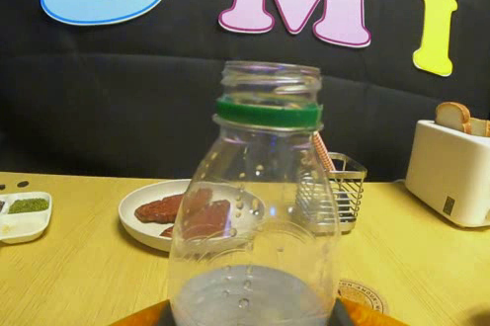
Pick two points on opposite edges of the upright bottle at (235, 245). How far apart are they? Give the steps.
Real span ~ 5.3 cm
Endpoints: (172, 242), (337, 250)
Span in the image = sqrt((337 - 172)**2 + (250 - 242)**2) = 165 px
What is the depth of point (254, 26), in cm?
59.1
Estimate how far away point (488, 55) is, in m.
0.854
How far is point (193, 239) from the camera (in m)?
0.095
